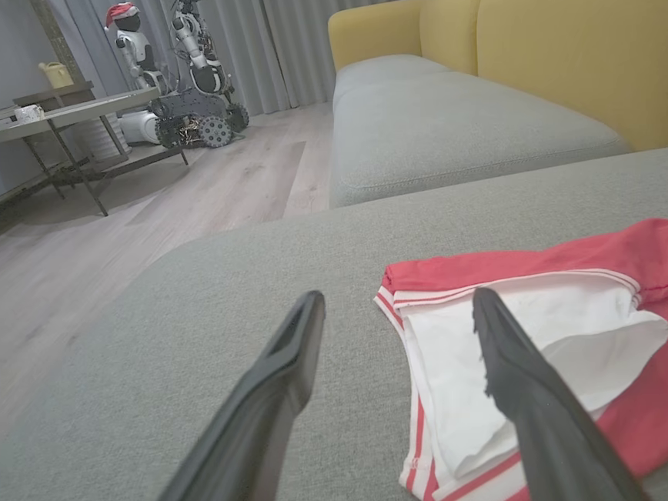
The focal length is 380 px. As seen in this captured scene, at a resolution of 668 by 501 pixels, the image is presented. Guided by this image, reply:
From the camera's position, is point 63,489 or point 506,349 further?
point 63,489

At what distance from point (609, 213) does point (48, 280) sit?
66.47 inches

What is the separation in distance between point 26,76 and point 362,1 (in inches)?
97.87

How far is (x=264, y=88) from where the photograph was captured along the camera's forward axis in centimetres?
358.3

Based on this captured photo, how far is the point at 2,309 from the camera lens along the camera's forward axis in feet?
4.405

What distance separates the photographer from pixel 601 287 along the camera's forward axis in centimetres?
20.3

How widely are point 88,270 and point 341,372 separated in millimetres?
1478

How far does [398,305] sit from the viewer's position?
259mm

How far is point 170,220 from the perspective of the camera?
66.75 inches

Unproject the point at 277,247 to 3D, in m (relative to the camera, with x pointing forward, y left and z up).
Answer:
(0.433, 0.061, 0.003)

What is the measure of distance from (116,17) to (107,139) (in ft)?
3.014

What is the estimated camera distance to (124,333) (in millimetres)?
370

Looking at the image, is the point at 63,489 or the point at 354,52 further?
the point at 354,52

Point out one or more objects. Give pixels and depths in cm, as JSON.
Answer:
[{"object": "yellow sofa", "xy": [635, 52], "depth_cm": 60.2}, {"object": "low table", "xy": [72, 113], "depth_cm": 181.5}]

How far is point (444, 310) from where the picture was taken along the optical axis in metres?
0.244

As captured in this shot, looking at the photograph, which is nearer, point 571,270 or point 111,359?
point 571,270

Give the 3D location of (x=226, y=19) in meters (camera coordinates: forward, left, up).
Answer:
(3.339, 0.873, 1.910)

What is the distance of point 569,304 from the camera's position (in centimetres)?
20.3
